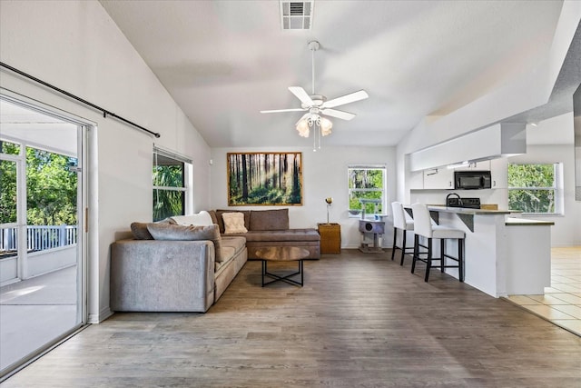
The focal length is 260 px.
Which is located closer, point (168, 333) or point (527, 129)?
point (168, 333)

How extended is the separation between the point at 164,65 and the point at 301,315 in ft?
11.3

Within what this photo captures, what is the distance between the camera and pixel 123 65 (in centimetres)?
293

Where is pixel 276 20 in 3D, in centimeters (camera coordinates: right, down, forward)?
(-15, -182, 276)

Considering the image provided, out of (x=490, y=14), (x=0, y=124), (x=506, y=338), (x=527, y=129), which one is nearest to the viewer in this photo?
(x=506, y=338)

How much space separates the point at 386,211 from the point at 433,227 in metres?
2.22

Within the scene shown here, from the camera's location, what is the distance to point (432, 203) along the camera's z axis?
18.5 ft

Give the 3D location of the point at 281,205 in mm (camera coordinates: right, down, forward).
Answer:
(-196, 269, 5996)

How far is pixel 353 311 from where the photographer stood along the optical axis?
2.71 metres

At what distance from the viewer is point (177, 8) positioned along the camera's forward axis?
264cm

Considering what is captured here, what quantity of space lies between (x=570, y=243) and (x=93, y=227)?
8.91m

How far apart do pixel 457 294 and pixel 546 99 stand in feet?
7.44

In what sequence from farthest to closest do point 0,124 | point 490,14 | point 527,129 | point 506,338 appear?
1. point 527,129
2. point 0,124
3. point 490,14
4. point 506,338

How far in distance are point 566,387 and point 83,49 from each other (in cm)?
443

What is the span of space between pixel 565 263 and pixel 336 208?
13.3 feet

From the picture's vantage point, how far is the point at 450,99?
415cm

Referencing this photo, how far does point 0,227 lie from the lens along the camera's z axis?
9.59 feet

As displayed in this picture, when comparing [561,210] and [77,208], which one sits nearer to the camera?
[77,208]

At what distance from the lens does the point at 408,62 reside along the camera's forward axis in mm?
3342

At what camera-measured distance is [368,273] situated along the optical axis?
3.99m

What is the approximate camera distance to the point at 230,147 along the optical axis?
5.98 metres

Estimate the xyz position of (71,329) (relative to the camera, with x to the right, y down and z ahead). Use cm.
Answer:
(-195, 120, 234)

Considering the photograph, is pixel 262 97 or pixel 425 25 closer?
pixel 425 25
